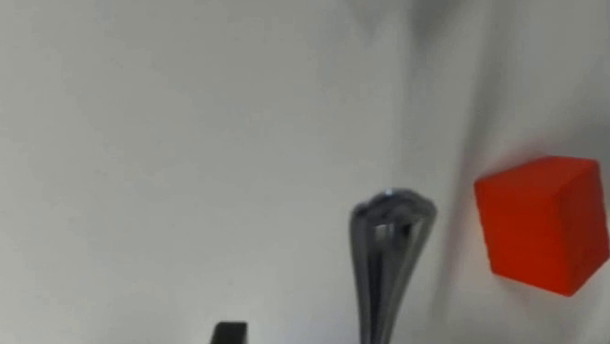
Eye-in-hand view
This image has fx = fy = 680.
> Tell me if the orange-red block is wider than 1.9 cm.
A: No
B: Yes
B
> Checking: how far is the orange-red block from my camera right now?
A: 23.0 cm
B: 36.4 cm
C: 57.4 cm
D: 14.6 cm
A
